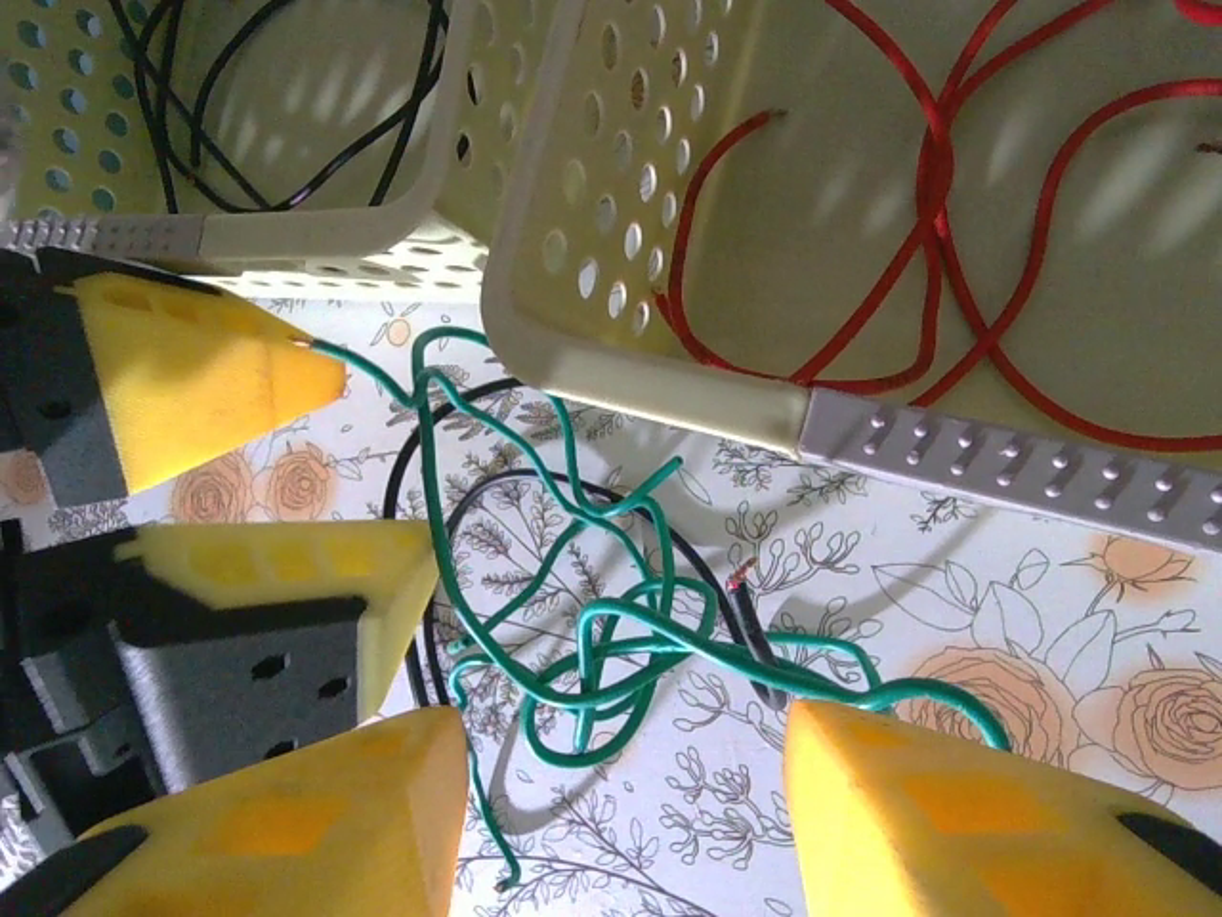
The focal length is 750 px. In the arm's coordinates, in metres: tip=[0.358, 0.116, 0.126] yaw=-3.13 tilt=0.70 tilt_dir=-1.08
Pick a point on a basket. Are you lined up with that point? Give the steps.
Basket: pixel (346, 56)
Spot straight below the gripper: (774, 658)
Gap right in the image ≈ -0.142 m
Gap up in the image ≈ 0.211 m
Image right, in the arm's axes = (cos(yaw), sin(yaw)) = (cos(-3.13), sin(-3.13)) = (-1.000, -0.012)
Image up, in the arm's axes = (-sin(yaw), cos(yaw)) = (0.012, -1.000)
Move = gap right * image right + gap up * image up = -0.142 * (-1.000, -0.012) + 0.211 * (0.012, -1.000) = (0.145, -0.209) m
Target = tip + move = (0.358, 0.116) + (0.145, -0.209) = (0.503, -0.093) m
Distance to move = sqrt(0.145^2 + (-0.209)^2) = 0.254 m
Lined up (within 0.02 m)? 0.254 >= 0.02, so no
